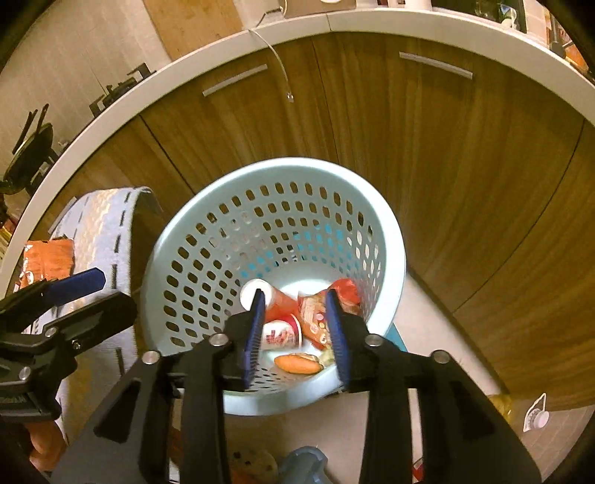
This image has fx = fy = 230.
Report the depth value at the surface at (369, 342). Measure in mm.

76 millimeters

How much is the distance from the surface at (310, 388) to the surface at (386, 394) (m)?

0.085 meters

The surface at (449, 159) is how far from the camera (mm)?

340 millimeters

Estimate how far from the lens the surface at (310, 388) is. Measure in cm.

12.1 centimeters

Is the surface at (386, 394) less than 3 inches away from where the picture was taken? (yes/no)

Yes

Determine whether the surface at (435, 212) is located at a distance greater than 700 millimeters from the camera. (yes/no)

No

